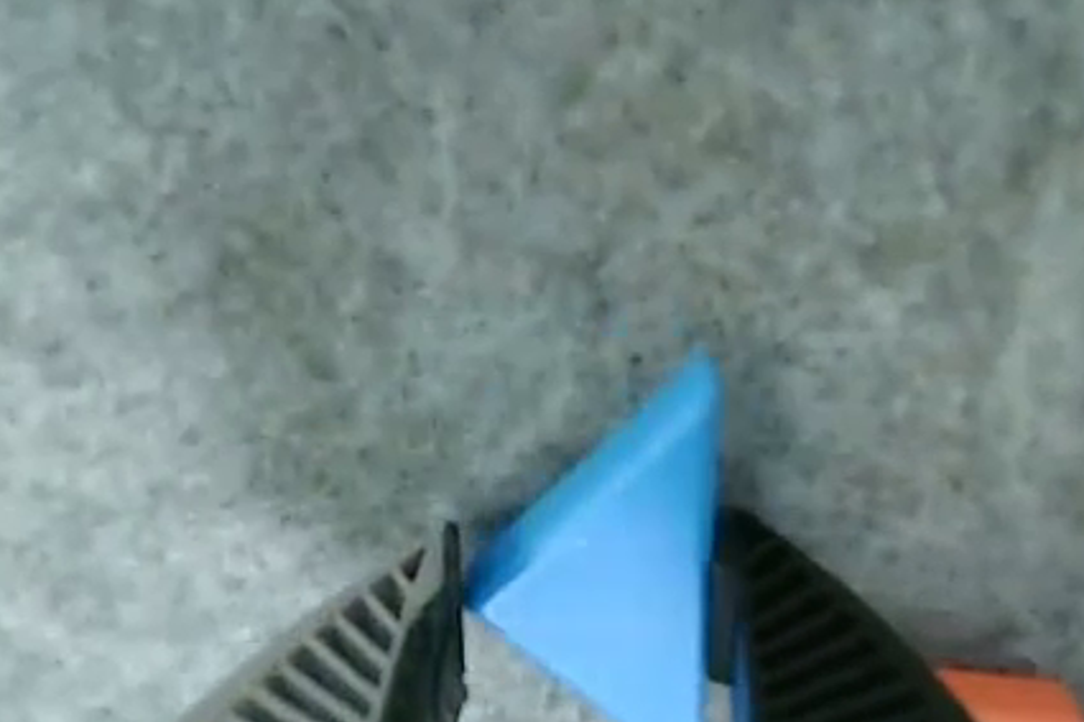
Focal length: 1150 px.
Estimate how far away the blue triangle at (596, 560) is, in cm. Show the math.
Real size ≈ 2.3 cm
Edges: (479, 555), (704, 566)
Size in the image = √((704 - 479)² + (566 - 555)²) = 225 px
Distance from the camera = focal length · real size / size in the image = 1150 · 2.3 / 225 = 11.8 cm
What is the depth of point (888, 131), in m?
0.10
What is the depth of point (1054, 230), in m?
0.11
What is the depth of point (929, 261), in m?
0.11
